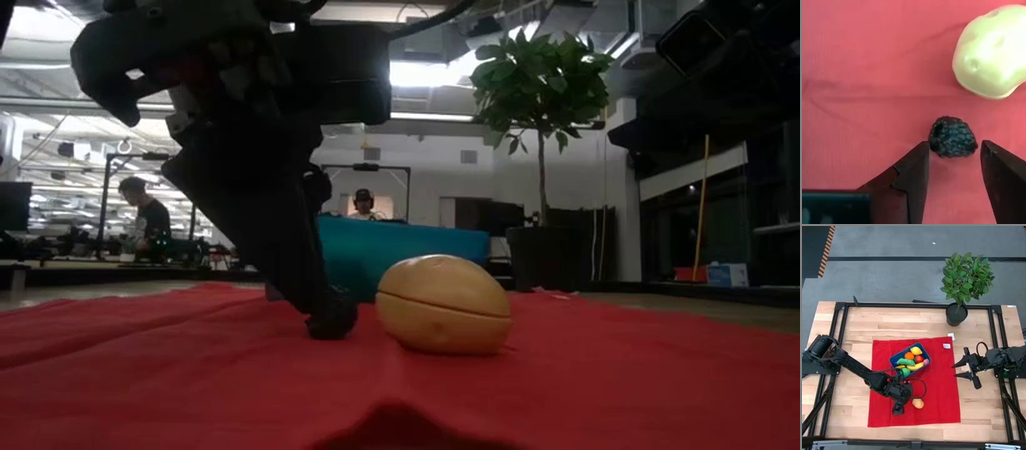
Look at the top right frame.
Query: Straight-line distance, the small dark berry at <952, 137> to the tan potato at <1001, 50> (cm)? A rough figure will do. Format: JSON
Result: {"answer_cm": 5}
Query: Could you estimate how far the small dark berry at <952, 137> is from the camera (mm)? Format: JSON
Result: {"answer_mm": 102}
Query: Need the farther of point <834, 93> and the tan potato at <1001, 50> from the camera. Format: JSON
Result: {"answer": "point <834, 93>"}
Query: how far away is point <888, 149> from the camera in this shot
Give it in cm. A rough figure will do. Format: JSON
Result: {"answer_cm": 12}
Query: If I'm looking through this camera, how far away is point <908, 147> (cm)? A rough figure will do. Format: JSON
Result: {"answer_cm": 12}
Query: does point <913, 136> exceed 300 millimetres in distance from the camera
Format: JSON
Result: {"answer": false}
